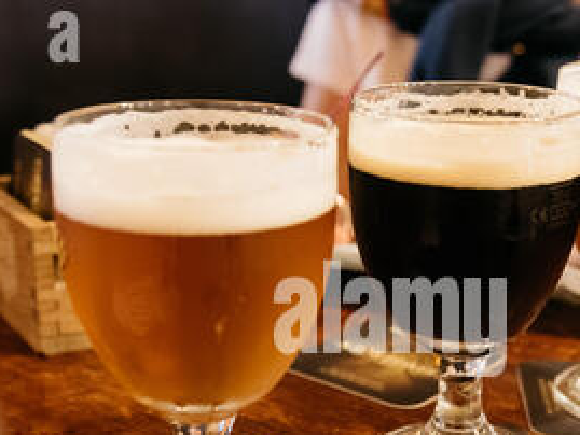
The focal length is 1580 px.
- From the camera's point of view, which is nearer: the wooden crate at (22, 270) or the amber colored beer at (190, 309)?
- Pretty sure it's the amber colored beer.
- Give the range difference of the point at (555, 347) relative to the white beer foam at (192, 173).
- The point at (555, 347) is farther by 281 mm.
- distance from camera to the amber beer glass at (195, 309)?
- 502 mm, roughly.
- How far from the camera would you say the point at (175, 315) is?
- Depth: 503 mm.
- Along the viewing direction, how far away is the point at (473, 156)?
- 551 mm from the camera.
